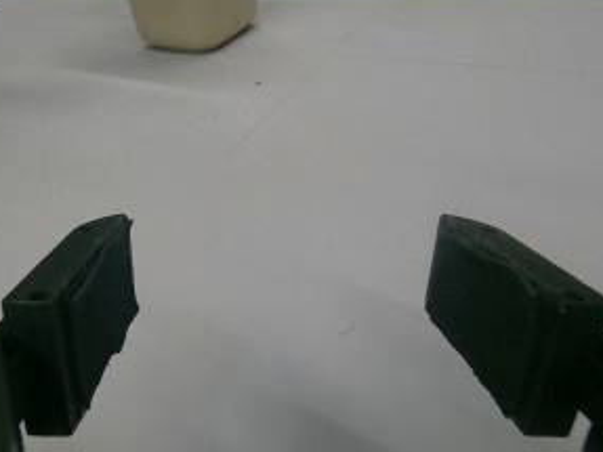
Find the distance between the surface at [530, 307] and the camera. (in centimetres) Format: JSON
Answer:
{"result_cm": 7.7}
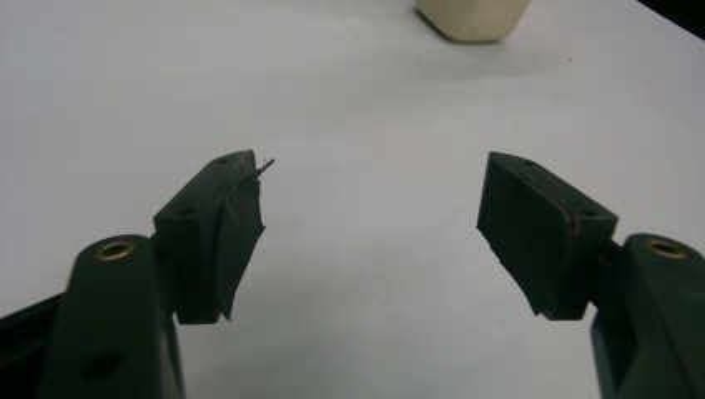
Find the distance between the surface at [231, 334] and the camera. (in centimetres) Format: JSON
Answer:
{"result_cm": 12.8}
